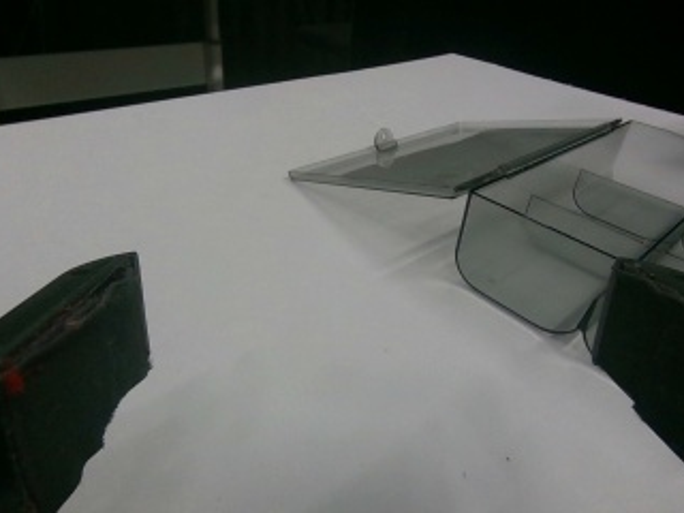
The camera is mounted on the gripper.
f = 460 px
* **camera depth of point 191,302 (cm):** 19.0
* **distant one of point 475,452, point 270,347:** point 270,347
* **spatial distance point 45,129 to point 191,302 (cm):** 23.8
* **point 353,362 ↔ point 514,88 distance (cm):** 45.2
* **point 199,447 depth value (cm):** 13.7
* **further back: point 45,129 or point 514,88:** point 514,88
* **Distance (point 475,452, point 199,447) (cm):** 8.4
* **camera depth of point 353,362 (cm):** 16.9
